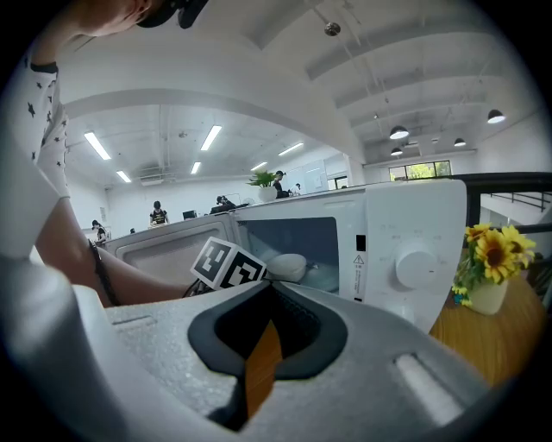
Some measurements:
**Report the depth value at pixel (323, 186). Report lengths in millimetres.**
4695 millimetres.

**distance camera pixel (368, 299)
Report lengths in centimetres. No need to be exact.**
13 centimetres.

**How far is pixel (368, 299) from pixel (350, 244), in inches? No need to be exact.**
3 inches.

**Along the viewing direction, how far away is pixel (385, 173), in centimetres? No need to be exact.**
429 centimetres.

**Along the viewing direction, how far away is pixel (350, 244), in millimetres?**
160 millimetres.

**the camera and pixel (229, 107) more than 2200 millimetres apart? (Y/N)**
N.

